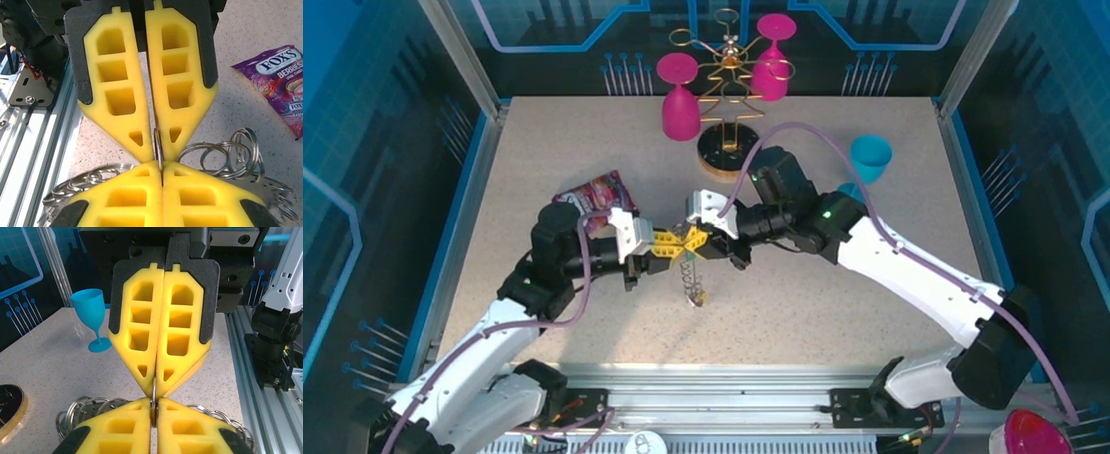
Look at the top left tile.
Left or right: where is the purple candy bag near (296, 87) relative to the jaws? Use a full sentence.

The purple candy bag near (296, 87) is positioned to the gripper's right.

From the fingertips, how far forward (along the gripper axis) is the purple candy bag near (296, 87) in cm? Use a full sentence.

To be level with the purple candy bag near (296, 87), the gripper must still advance 29.2 cm.

